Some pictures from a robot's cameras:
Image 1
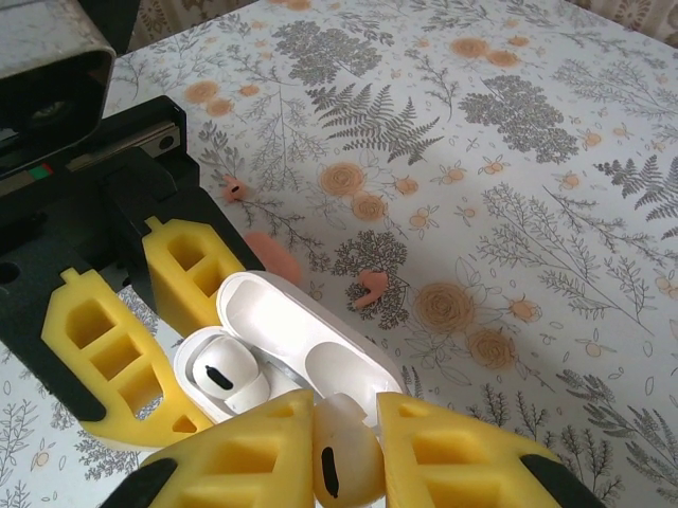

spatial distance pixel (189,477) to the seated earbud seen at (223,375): 5 centimetres
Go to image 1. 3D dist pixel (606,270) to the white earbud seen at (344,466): 29 centimetres
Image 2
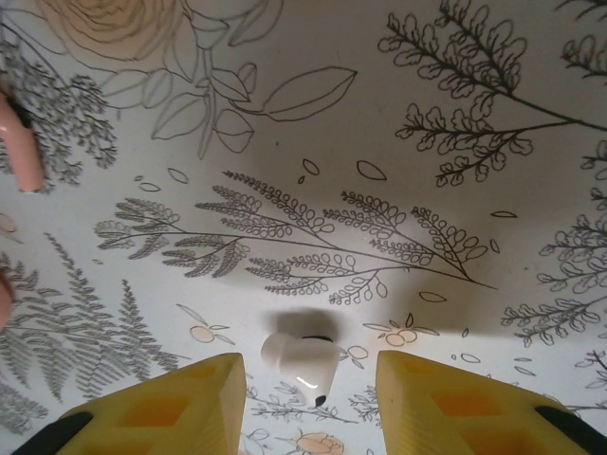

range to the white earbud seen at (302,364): 10 centimetres
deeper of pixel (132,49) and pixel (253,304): pixel (253,304)
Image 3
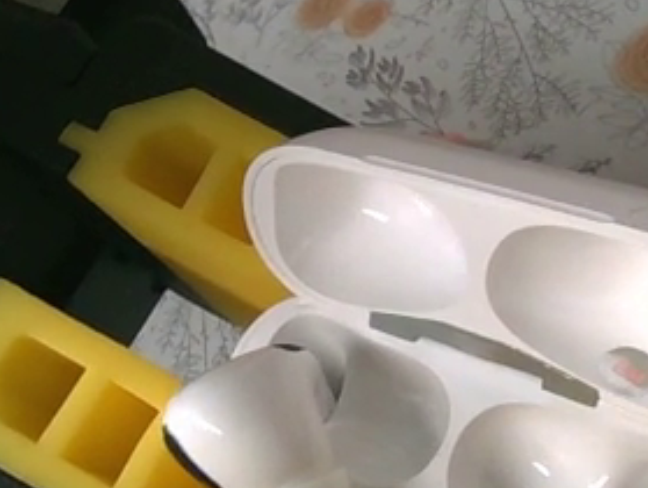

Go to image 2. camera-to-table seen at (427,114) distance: 7 centimetres
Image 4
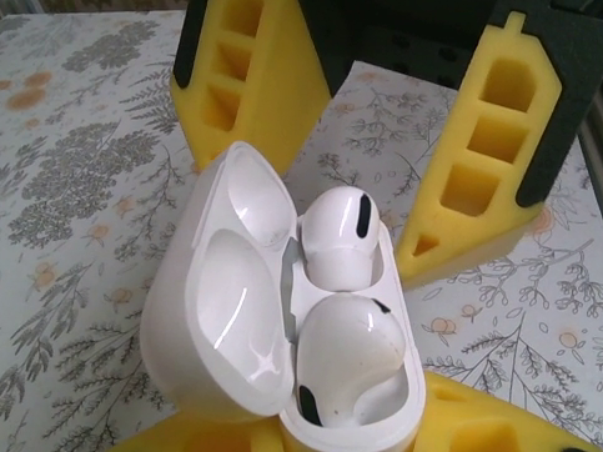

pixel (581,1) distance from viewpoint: 9 centimetres
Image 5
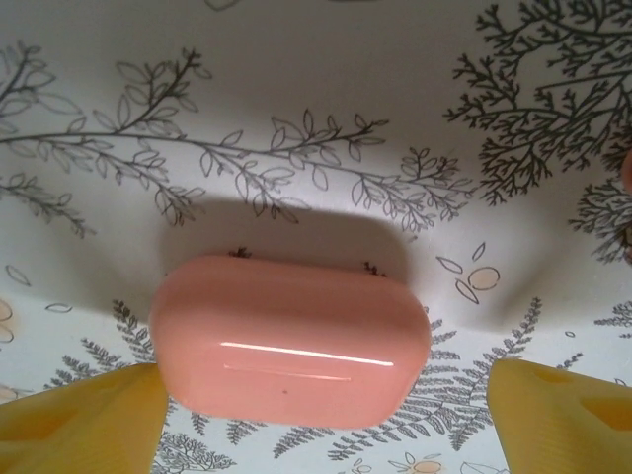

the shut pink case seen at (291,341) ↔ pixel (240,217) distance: 3 centimetres
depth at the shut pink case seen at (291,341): 7 centimetres
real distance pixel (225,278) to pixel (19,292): 6 centimetres
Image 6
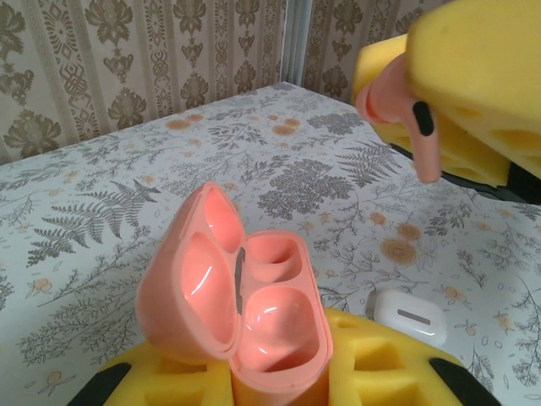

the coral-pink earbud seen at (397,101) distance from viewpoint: 7 centimetres
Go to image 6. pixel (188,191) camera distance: 42 centimetres
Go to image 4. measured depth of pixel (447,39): 14 centimetres
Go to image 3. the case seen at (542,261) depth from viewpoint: 10 centimetres
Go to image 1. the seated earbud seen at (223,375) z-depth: 10 centimetres
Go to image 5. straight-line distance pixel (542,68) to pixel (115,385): 10 centimetres
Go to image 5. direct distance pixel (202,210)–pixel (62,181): 3 centimetres
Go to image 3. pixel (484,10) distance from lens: 43 centimetres
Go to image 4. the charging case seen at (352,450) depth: 6 centimetres
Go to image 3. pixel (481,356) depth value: 11 centimetres
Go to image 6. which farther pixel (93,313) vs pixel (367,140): pixel (367,140)
